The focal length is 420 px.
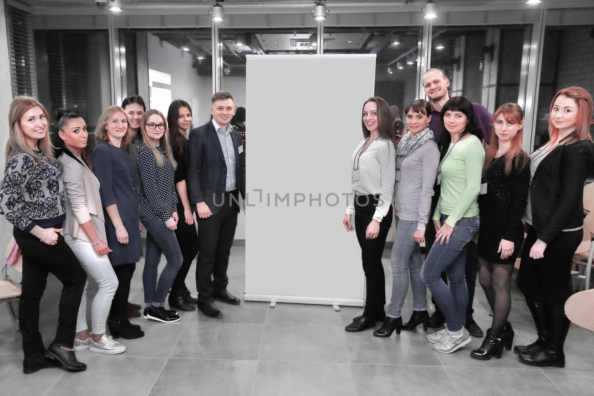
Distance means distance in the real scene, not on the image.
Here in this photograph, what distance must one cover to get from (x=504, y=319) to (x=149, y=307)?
7.83 ft

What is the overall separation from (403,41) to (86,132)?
4.22 meters

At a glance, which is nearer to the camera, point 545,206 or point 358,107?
point 545,206

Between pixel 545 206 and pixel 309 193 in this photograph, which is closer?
pixel 545 206

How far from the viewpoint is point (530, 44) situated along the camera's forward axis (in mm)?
5164

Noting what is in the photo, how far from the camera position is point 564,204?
219 centimetres

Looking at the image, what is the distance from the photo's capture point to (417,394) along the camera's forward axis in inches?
85.7

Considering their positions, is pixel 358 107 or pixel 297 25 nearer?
pixel 358 107

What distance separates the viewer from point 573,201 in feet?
7.16

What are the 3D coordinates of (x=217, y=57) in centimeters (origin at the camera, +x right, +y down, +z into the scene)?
(-104, -183, 546)

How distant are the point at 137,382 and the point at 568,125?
2.69 m

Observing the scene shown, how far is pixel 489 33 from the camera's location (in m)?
5.27

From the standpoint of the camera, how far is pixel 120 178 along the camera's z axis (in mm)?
2551

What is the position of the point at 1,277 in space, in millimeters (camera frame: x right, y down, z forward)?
(-2637, 713, 3734)

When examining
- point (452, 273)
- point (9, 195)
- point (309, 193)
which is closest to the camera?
point (9, 195)

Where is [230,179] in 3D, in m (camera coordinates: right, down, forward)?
(-0.51, -0.14, 3.17)

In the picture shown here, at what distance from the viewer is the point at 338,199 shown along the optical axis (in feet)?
10.5

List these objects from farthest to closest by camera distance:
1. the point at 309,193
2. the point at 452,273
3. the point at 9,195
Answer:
1. the point at 309,193
2. the point at 452,273
3. the point at 9,195

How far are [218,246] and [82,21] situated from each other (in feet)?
13.1

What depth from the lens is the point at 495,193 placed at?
93.0 inches

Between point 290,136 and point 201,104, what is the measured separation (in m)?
2.86

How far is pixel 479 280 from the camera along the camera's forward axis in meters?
2.61

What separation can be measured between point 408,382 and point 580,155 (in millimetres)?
1502
